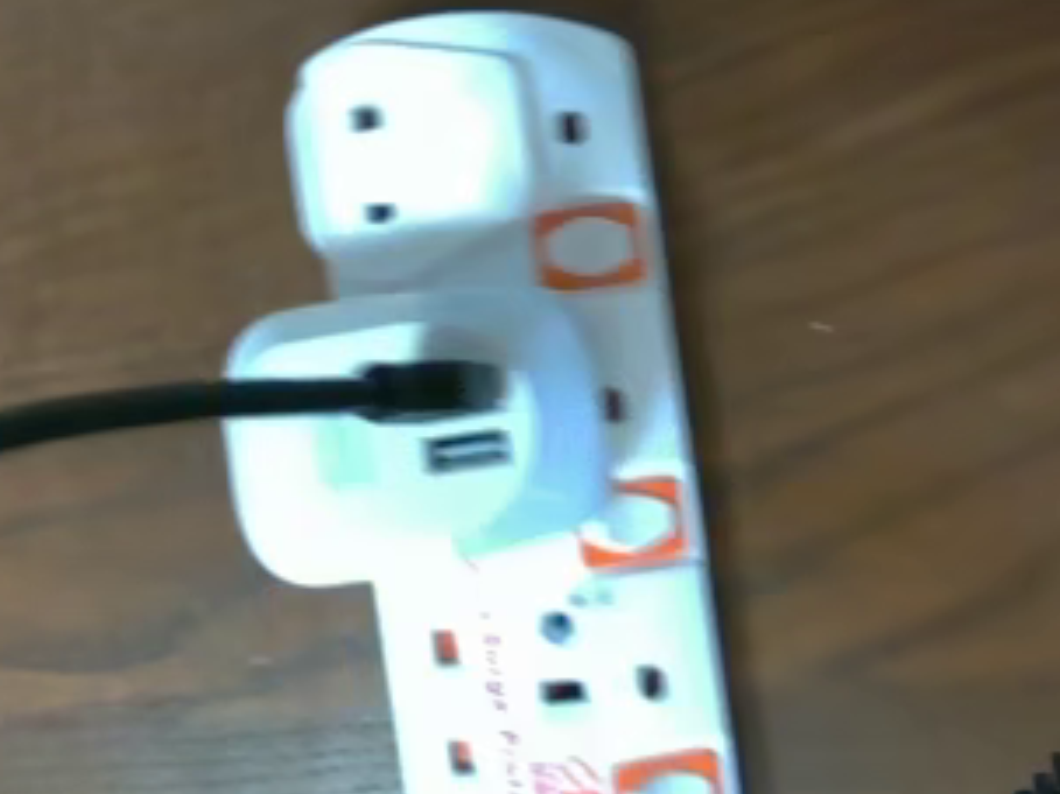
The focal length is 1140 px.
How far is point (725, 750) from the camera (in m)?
0.22
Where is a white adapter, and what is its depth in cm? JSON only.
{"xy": [509, 515], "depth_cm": 19.1}
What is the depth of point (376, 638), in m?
0.26
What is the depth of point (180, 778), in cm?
27.1
